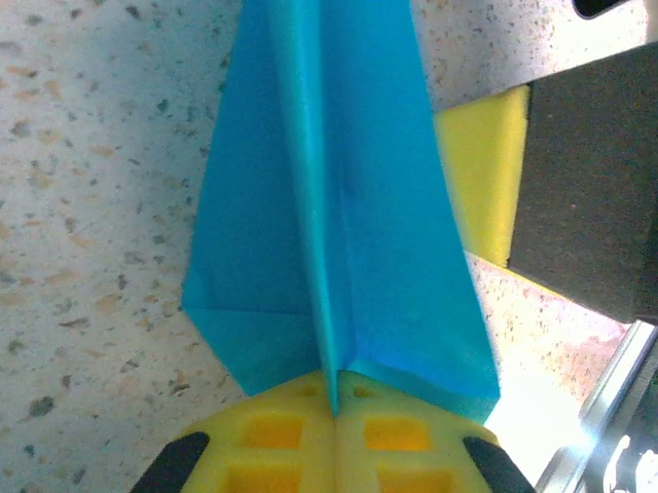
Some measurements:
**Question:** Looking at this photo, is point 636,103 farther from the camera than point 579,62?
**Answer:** no

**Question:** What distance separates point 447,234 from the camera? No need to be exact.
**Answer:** 86mm

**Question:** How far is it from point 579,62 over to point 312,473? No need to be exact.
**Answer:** 214mm

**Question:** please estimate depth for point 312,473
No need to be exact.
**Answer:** 55mm

